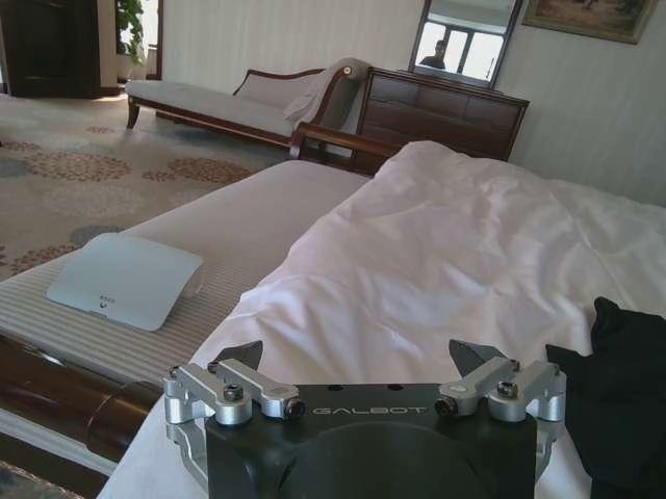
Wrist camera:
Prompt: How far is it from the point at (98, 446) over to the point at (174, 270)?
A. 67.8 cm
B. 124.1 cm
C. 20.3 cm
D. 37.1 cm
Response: D. 37.1 cm

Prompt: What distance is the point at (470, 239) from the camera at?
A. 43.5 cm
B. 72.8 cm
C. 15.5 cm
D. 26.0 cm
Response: B. 72.8 cm

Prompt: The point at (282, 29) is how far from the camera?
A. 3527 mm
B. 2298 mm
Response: A. 3527 mm

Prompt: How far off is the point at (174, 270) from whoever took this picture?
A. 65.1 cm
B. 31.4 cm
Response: A. 65.1 cm

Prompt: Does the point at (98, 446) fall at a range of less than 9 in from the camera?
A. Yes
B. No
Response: B. No

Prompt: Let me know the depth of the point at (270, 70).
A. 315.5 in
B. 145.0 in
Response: B. 145.0 in

